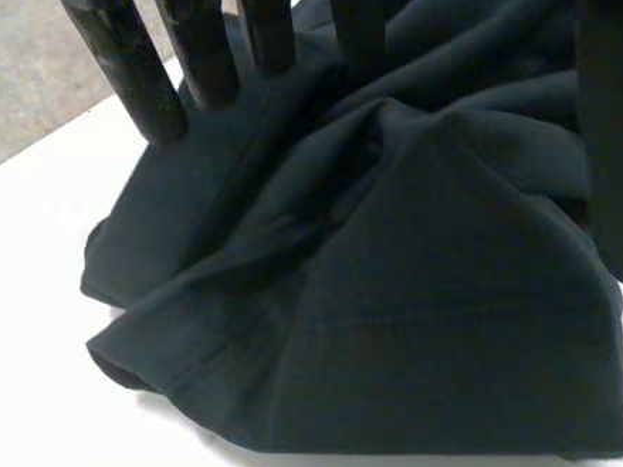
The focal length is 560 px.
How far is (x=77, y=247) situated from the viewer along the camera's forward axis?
0.50 m

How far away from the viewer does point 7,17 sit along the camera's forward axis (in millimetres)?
637

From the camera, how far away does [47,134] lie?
0.70 meters

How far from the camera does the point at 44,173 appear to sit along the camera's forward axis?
2.043 feet

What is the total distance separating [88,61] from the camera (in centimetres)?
68.2

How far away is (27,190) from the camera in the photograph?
0.61m

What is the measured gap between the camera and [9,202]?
23.98 inches

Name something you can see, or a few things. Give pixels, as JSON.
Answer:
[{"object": "white table", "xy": [36, 453]}, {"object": "dark navy shorts", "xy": [389, 338]}]

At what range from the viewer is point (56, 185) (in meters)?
0.59
